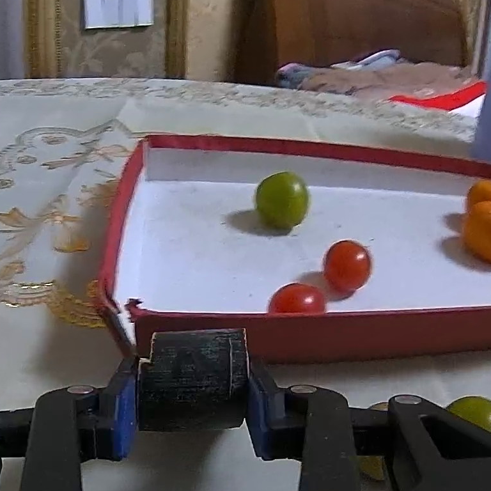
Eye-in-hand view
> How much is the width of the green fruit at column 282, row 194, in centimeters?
3 centimeters wide.
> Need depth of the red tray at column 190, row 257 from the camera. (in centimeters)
Its depth is about 26 centimeters.
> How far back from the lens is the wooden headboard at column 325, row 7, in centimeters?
128 centimeters.
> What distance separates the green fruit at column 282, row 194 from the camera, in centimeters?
Around 28 centimeters.
